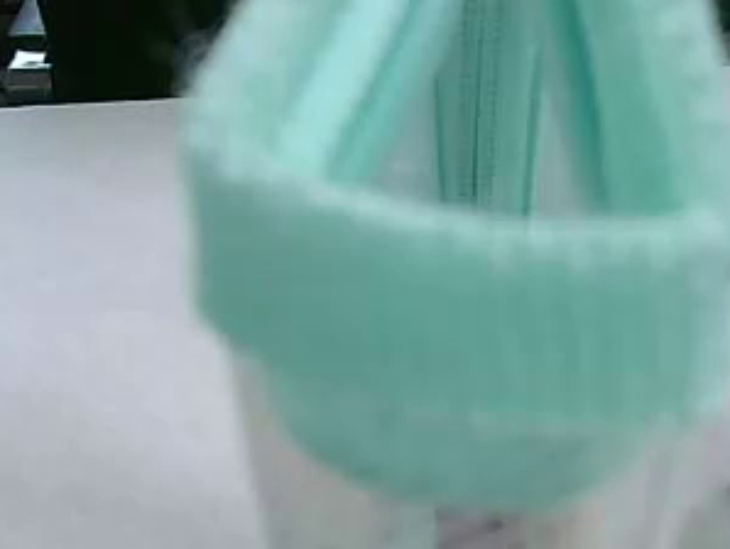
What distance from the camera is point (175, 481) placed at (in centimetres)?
30.8

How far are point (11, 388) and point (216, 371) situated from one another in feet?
0.20

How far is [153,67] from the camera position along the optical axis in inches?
25.57

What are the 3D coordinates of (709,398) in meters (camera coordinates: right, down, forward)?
(0.103, 0.037, 0.326)

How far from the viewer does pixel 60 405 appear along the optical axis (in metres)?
0.33

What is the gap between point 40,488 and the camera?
0.31 m

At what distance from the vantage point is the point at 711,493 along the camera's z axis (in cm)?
30.8

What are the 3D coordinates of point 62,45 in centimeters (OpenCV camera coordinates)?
(-17.4, -13.1, 66.3)

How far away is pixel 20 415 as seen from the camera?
327 millimetres

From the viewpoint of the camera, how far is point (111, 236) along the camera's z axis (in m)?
0.40

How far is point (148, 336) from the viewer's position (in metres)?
0.35

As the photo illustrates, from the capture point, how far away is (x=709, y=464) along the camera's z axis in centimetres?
31.6

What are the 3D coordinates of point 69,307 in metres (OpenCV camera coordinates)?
(-0.096, 0.011, 0.366)

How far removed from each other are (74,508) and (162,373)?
56mm
